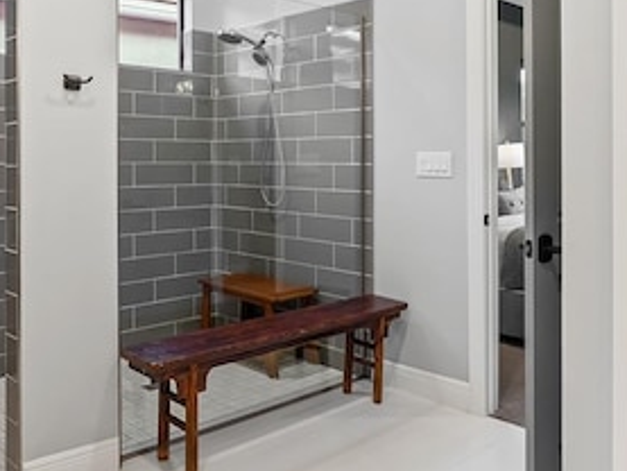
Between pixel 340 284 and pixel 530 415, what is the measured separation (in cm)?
151

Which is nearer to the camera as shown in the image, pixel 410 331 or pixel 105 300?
pixel 105 300

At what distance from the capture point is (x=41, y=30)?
2263mm

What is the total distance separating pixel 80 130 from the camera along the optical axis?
2398mm

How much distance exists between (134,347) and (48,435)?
431 millimetres

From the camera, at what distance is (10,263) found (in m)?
2.40

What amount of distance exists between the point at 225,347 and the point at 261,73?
135 cm

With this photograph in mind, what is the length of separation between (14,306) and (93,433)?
56 cm

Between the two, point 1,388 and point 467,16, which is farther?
point 1,388

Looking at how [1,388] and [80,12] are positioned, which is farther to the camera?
[1,388]

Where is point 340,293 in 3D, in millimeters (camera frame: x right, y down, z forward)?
(140, 278, 3492)

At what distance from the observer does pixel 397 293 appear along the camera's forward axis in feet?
11.2

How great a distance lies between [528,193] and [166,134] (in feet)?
5.34

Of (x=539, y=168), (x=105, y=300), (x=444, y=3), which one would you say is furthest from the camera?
(x=444, y=3)

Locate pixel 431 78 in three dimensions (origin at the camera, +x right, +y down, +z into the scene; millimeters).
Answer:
(557, -750, 3127)

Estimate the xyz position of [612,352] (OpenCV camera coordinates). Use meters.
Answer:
(0.73, 0.28, 1.69)

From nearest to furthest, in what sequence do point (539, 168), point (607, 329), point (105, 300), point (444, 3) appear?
1. point (607, 329)
2. point (539, 168)
3. point (105, 300)
4. point (444, 3)

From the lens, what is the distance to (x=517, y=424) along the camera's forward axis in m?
3.02

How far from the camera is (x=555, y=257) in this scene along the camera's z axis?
6.93ft

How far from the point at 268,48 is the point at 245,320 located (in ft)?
4.28

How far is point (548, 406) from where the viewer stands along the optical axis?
7.11ft

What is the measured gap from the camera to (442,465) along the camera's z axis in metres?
2.65

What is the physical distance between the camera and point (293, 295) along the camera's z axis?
335cm
